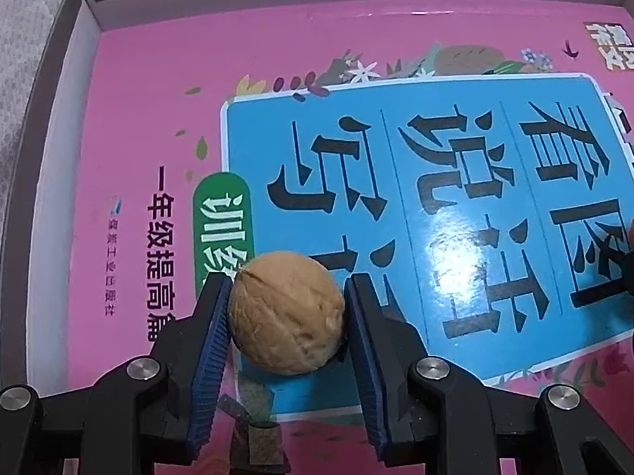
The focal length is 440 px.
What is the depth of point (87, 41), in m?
0.167
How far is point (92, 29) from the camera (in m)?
0.171
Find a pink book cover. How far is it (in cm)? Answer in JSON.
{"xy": [159, 113], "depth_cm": 16.0}
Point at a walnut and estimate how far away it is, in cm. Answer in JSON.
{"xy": [286, 314], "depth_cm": 9.6}
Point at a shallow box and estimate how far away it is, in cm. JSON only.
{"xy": [46, 142], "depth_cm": 13.7}
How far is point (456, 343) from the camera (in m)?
0.120
